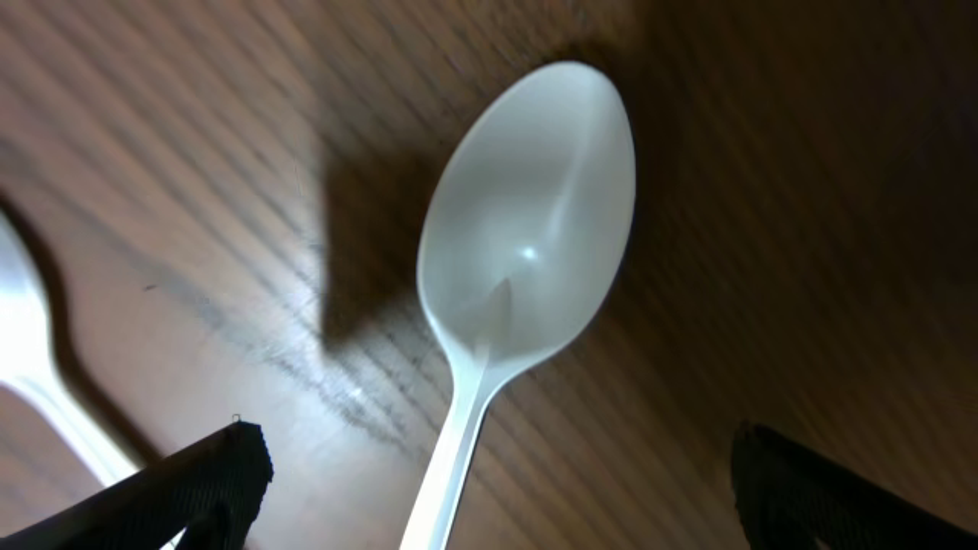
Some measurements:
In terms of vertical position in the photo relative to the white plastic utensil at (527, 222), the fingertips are further down.
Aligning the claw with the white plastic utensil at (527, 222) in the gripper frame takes 0.3 inches to the right and 1.6 inches up.
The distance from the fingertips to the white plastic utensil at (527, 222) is 1.8 inches.
